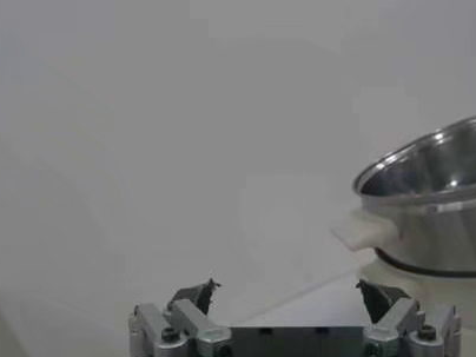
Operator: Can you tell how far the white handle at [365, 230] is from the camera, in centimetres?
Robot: Approximately 35.7 cm.
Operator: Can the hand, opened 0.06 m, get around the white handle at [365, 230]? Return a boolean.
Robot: true
